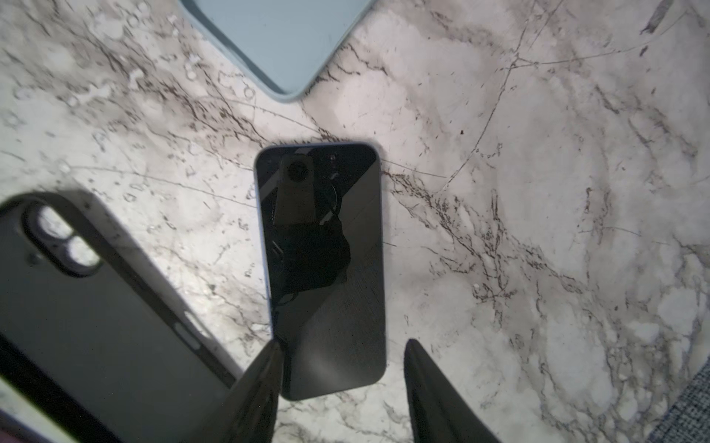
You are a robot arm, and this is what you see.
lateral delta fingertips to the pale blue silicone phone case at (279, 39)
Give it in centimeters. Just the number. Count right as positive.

-3.3

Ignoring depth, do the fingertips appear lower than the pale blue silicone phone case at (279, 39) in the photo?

yes

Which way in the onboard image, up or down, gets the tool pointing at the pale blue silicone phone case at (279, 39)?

up

